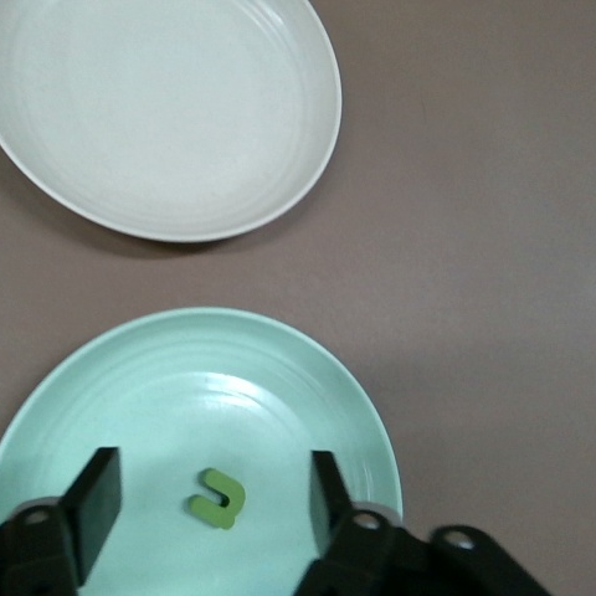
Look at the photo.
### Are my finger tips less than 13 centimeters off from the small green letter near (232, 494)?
yes

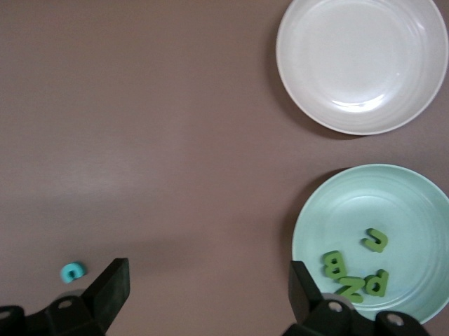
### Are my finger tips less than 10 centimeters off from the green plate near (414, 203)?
no

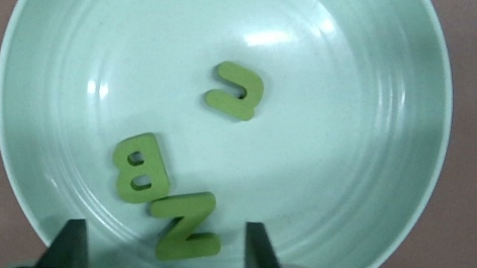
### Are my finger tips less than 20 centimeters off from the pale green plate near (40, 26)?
yes

